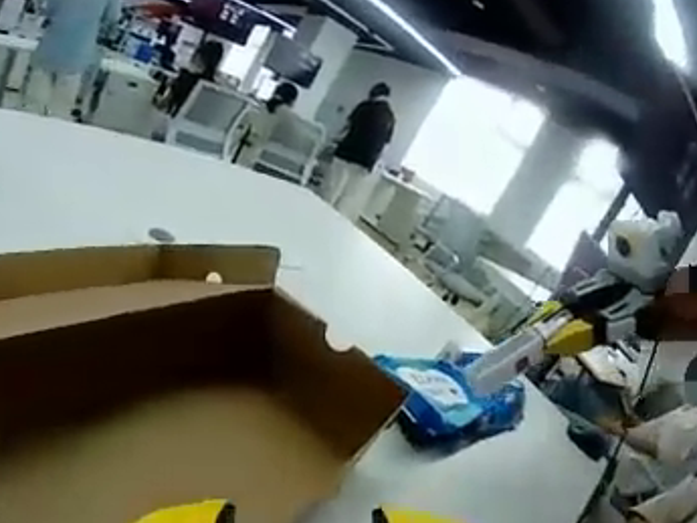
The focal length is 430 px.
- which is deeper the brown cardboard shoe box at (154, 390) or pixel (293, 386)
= pixel (293, 386)
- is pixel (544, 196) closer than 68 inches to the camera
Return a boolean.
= False
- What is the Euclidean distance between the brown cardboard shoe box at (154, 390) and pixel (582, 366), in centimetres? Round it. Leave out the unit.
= 93
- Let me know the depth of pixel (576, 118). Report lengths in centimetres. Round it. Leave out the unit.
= 402
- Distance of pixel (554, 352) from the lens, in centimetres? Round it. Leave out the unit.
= 36
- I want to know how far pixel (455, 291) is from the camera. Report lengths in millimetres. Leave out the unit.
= 2846
